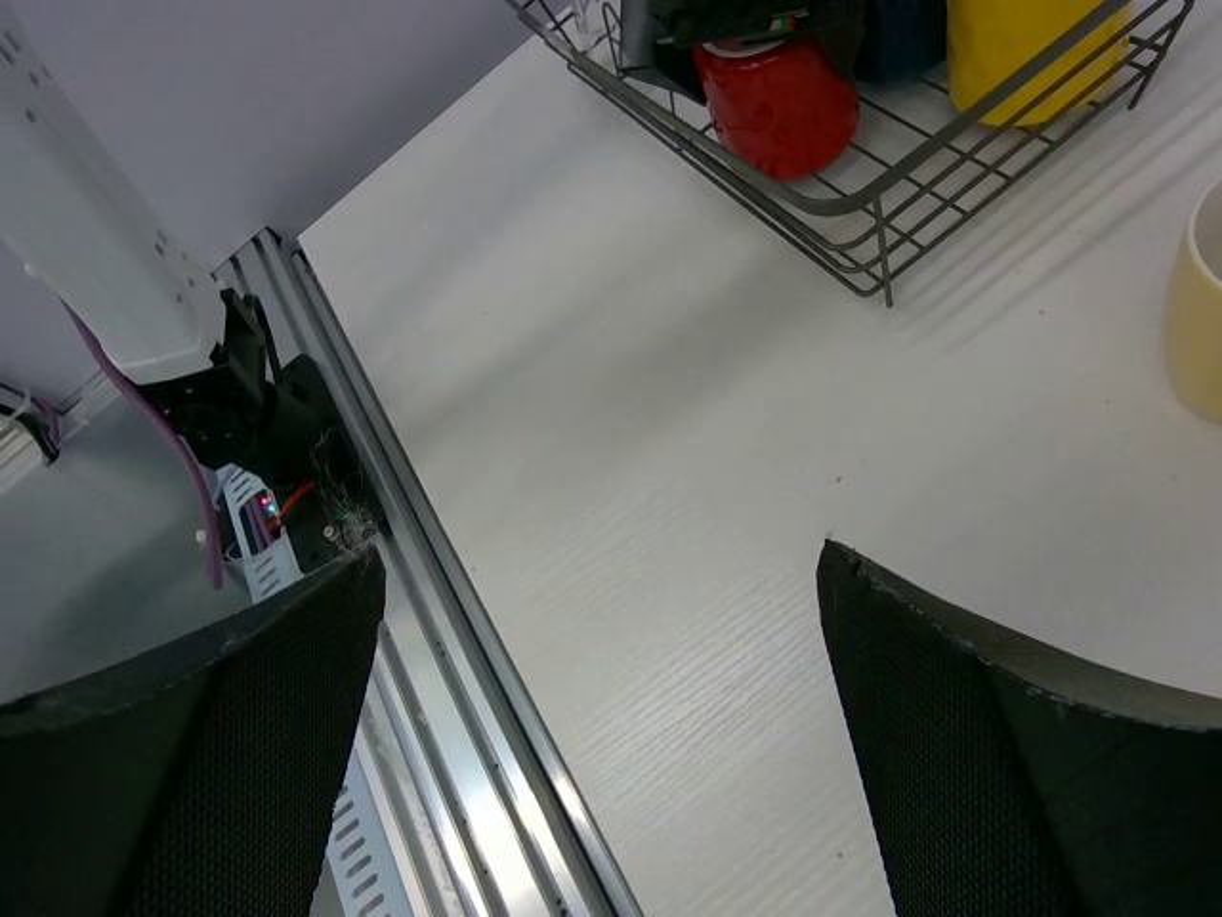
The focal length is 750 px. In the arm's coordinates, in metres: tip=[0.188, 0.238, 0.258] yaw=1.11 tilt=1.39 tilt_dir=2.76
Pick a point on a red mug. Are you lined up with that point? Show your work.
Red mug: at (783, 106)
Where the gripper would land if lowered straight down: (809, 740)
Error right in the image ≈ 0.046 m, after correcting for the viewing angle (in raw pixels, the point is left of the landing spot)
Error up in the image ≈ 0.323 m
Image right, in the arm's axes = (cos(yaw), sin(yaw)) = (cos(1.11), sin(1.11)) = (0.445, 0.896)
Image up, in the arm's axes = (-sin(yaw), cos(yaw)) = (-0.896, 0.445)
Move = error right × image right + error up × image up = 0.046 × (0.445, 0.896) + 0.323 × (-0.896, 0.445) = (-0.269, 0.185) m
New position = tip + move = (0.188, 0.238) + (-0.269, 0.185) = (-0.081, 0.423) m
Length of the move = √((-0.269)² + 0.185²) = 0.326 m
Lined up (within 0.02 m)? 0.326 ≥ 0.02, so no
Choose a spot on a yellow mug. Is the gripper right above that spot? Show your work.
Yellow mug: at (1194, 300)
Where the gripper would land if lowered straight down: (809, 740)
Error right in the image ≈ 0.178 m
Error up in the image ≈ 0.133 m
Image right, in the arm's axes = (cos(yaw), sin(yaw)) = (cos(1.11), sin(1.11)) = (0.445, 0.896)
Image up, in the arm's axes = (-sin(yaw), cos(yaw)) = (-0.896, 0.445)
Move = error right × image right + error up × image up = 0.178 × (0.445, 0.896) + 0.133 × (-0.896, 0.445) = (-0.040, 0.219) m
New position = tip + move = (0.188, 0.238) + (-0.040, 0.219) = (0.148, 0.457) m
Length of the move = √((-0.040)² + 0.219²) = 0.223 m
Lined up (within 0.02 m)? 0.223 ≥ 0.02, so no
